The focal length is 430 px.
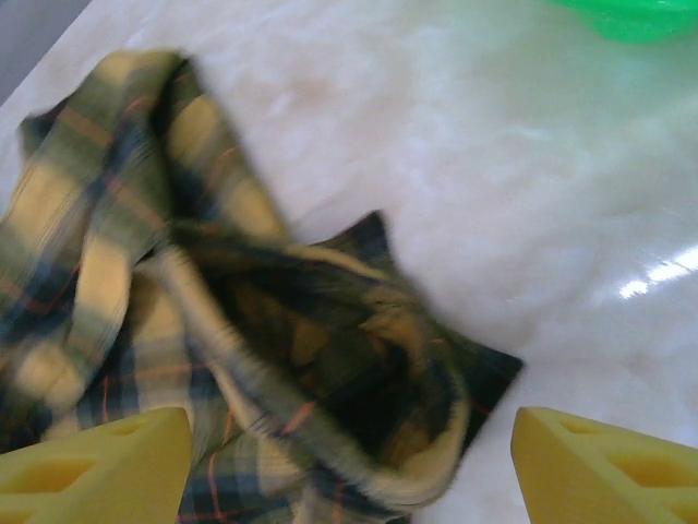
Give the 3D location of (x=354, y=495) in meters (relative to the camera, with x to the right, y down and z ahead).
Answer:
(0.002, 0.093, 0.173)

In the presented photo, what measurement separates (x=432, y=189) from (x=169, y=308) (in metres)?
0.208

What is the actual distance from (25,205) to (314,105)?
230 mm

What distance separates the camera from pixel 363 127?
0.262 m

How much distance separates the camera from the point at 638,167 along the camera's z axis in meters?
0.200

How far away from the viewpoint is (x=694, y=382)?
18.8 cm

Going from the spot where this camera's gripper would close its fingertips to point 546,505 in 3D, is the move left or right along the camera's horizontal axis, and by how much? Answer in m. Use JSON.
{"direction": "right", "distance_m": 0.037}

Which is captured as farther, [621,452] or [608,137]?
[608,137]

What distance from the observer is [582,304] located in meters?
0.208

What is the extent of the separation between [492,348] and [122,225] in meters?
0.243

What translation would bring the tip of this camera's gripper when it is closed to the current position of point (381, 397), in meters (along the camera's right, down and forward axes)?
(0.017, 0.036, 0.142)

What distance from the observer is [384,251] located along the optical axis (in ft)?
0.827

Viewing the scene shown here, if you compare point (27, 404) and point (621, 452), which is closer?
point (621, 452)

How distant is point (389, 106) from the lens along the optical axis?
0.838 ft

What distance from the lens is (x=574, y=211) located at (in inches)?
8.31

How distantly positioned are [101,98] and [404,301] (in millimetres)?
256

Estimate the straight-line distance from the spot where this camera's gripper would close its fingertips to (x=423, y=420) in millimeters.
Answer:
129

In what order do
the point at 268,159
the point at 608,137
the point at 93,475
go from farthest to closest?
the point at 268,159 → the point at 608,137 → the point at 93,475

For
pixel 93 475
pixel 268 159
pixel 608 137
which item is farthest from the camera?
pixel 268 159

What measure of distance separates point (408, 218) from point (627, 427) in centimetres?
14.9

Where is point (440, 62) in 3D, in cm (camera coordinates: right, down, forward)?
(5.2, -11.6, 24.3)

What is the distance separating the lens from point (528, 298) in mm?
218

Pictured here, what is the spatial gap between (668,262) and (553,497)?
16.5cm

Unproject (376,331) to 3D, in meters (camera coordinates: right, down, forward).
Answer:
(0.015, 0.036, 0.238)

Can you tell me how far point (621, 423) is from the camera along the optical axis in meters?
0.198

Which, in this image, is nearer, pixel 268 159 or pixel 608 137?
pixel 608 137

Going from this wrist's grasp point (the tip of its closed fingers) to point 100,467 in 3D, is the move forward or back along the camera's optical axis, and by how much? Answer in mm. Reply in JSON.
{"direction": "back", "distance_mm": 28}
